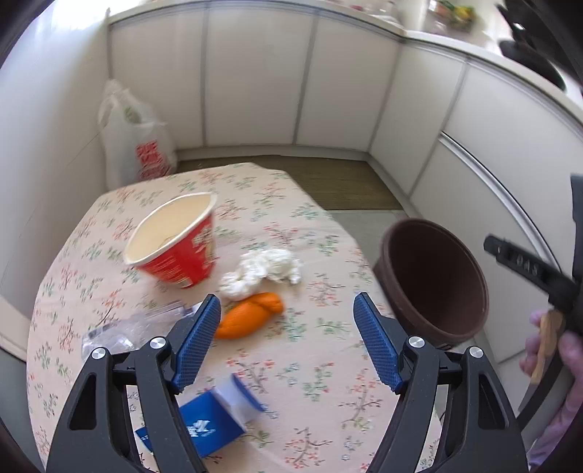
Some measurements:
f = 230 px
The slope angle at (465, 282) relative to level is 85 degrees.
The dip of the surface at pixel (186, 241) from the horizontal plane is 81 degrees.
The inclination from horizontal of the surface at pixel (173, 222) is 28 degrees.
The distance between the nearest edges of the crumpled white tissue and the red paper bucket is 28 mm.
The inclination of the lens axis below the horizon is 47 degrees.
